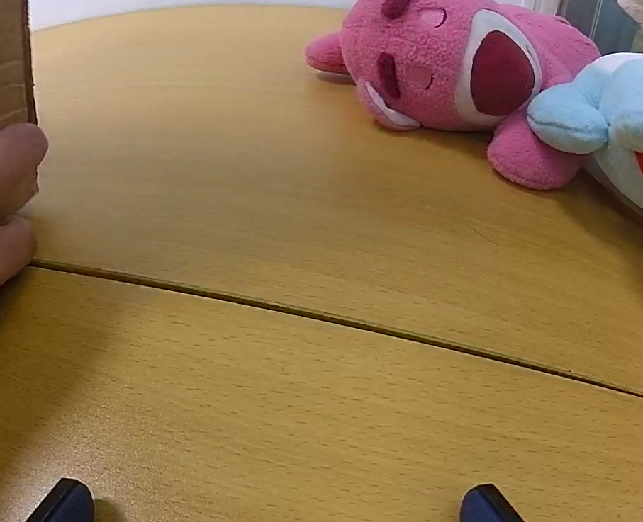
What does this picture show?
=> A wooden tabletop with plush toys at the upper right, a hand by a piece of brown cardboard at the left, and two dark gripper tips at the bottom edge.
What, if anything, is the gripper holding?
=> The gripper isn't holding anything.
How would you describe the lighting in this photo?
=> Bright enough, with soft shadows.
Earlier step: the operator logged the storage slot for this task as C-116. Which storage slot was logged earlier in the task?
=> The storage slot logged was C-116.
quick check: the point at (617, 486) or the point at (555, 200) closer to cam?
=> the point at (617, 486)
